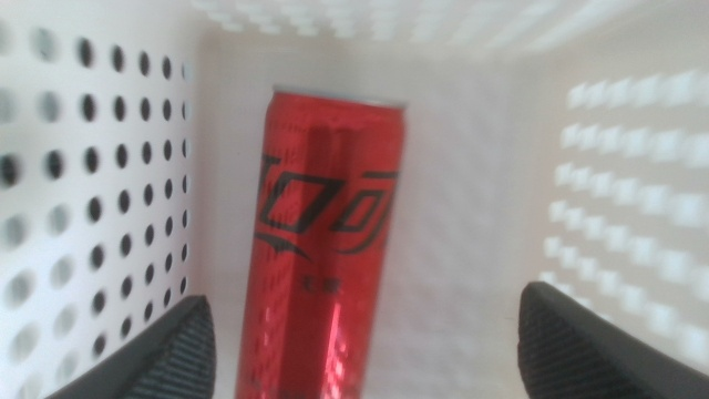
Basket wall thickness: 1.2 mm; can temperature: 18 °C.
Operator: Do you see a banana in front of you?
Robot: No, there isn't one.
Operator: What is the distance between the point at (432,341) and the red can located at (327,237), measured point to point in cm? Format: JSON
Robot: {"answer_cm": 9.3}
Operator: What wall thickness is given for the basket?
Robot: 1.2 mm
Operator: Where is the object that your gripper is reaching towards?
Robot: It is inside a white plastic basket with holes in its sides.
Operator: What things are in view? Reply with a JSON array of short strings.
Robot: ["red can", "white basket with holes", "two dark gripper fingers"]
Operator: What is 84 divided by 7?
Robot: It's 12.
